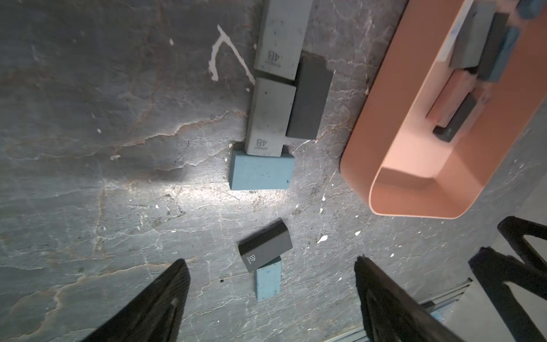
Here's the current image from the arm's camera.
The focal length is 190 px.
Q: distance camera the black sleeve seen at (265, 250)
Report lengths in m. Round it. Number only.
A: 0.16
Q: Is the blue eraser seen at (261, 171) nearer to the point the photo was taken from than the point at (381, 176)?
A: yes
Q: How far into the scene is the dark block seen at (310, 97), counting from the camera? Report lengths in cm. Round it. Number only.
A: 12
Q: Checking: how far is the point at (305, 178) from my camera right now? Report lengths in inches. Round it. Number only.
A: 6
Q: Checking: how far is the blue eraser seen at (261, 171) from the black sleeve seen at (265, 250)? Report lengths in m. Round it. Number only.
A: 0.07
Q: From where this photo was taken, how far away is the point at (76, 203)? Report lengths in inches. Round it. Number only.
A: 4
